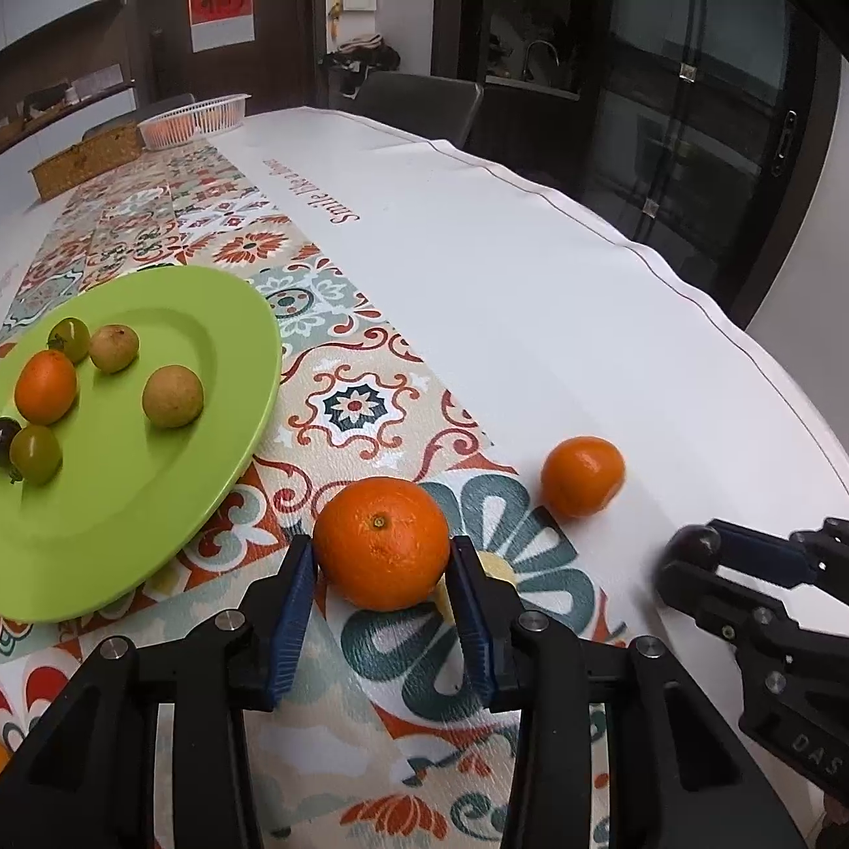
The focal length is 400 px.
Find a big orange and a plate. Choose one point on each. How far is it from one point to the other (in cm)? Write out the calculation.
Big orange: pixel (381, 542), depth ≈ 10.1 cm
Plate: pixel (118, 556), depth ≈ 11.6 cm
Difference across the image ≈ 9.4 cm
Depth difference = 11.6 - 10.1 = 1.5 cm
Total distance = √(difference across the image² + depth difference²) = √(9.4² + 1.5²) = 9.5 cm
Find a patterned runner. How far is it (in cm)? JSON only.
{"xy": [229, 221], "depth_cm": 29.9}
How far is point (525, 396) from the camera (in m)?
0.181
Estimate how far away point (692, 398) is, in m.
0.187
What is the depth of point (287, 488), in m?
0.152
